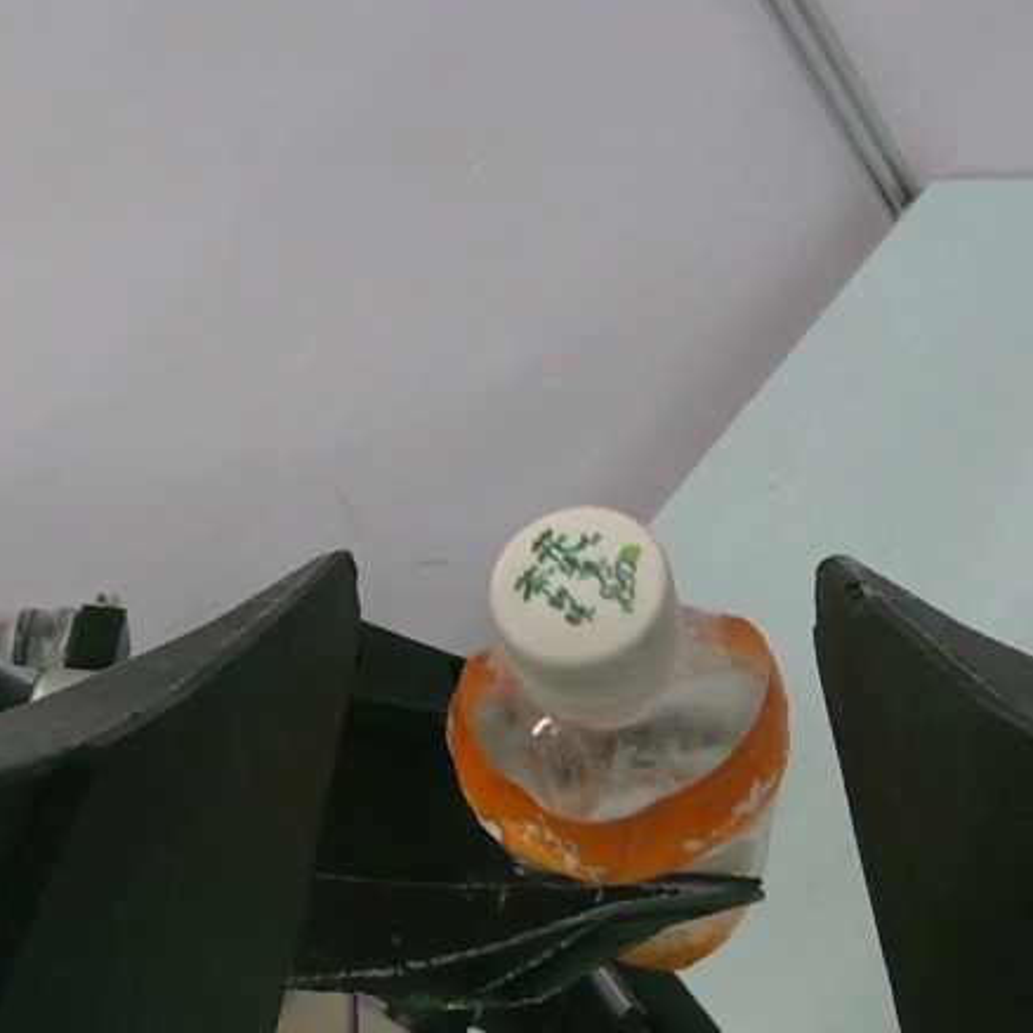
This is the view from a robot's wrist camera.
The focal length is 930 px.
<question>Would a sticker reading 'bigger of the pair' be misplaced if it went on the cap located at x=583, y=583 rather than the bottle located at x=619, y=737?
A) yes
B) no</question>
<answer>A)</answer>
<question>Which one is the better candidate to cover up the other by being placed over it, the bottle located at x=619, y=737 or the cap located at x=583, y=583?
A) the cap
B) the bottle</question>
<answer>B)</answer>
